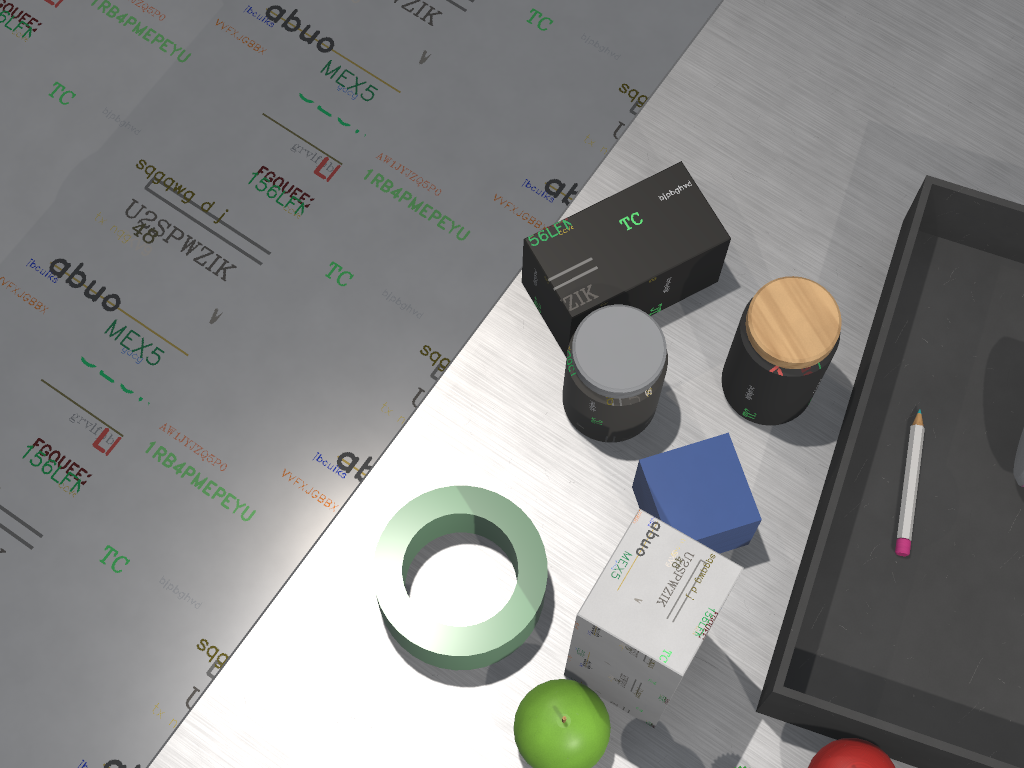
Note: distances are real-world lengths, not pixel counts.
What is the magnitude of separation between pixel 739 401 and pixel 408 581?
0.847 feet

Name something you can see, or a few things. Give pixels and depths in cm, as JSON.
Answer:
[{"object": "block", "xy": [700, 493], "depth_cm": 117.6}, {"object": "box", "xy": [648, 616], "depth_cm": 102.4}]

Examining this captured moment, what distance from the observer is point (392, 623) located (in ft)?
3.801

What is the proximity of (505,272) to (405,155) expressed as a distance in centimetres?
18.5

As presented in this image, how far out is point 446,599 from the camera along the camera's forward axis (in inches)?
47.77

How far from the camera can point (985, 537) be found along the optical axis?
1230 millimetres

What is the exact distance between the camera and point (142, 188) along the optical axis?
2.035 metres

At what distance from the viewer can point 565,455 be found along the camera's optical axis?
1.249 metres

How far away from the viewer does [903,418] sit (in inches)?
49.56

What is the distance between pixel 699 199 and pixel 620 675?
0.339 m

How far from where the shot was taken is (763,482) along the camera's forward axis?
1245 mm

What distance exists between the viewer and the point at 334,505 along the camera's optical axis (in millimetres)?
1911

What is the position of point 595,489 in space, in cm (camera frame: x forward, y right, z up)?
(124.1, 5.8, -7.3)

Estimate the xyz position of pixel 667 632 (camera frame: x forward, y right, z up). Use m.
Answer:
(1.021, 0.088, -0.141)

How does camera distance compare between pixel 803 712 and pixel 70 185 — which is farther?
pixel 70 185

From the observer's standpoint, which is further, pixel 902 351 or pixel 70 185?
pixel 70 185

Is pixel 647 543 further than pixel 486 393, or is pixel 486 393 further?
pixel 486 393

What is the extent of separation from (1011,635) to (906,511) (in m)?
0.107
